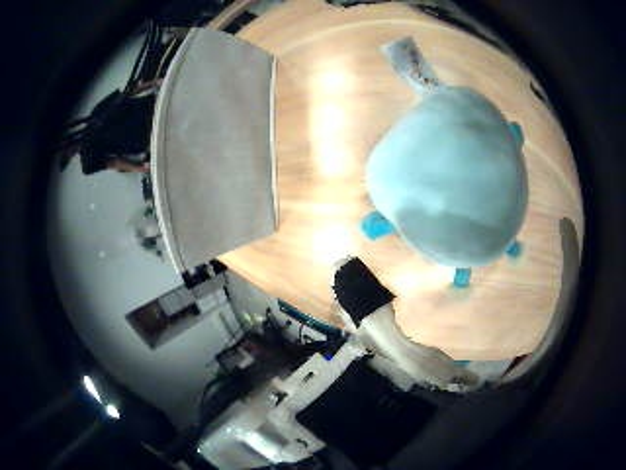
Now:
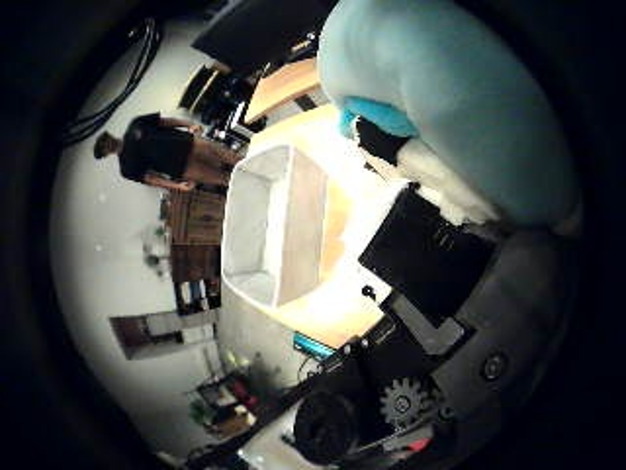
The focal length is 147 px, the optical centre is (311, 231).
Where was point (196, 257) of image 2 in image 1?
hidden
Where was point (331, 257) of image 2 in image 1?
[289, 174]
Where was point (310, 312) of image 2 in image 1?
[277, 270]
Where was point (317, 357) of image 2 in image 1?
[308, 323]
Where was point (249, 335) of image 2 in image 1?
[257, 292]
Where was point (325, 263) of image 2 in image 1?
[282, 187]
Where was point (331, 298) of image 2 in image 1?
[300, 247]
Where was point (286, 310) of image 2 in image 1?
[253, 268]
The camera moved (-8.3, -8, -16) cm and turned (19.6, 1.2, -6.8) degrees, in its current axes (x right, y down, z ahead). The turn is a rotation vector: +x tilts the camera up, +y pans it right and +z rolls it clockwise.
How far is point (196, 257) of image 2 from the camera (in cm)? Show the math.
In image 1: hidden, so can't triangulate
Depth ≈ 185.8 cm
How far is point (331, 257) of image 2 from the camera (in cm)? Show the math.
In image 1: (289, 174)
Lens distortion: small
Corrected for the turn = (289, 174) rotated by (-19.6, -1.2, 6.8) degrees = (291, 225)
Disparity in x = 291 - 331 = -40 px
Pixels from centre = 291 - 311 = -20 px
Depth = (focal length × move right - pixels from centre × move ahead) / disparity = (147 × (-8.3) - (-20) × (-16)) / (-40) = (-1220.1 - 320) / (-40) = -1540.1 / (-40) = 38.5 cm
